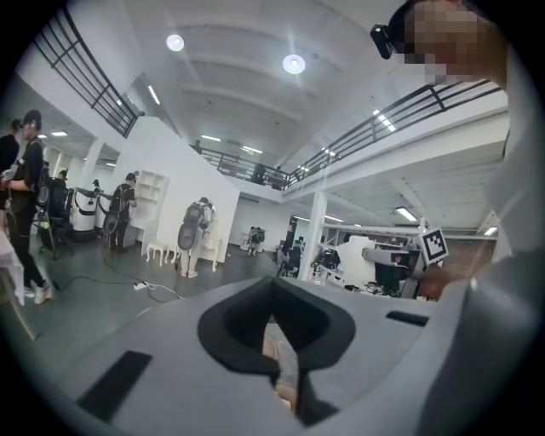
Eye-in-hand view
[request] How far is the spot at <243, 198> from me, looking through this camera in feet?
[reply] 17.6
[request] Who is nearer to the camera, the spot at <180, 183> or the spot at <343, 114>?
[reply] spot at <180, 183>
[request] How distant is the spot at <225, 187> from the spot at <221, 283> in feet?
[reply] 7.8
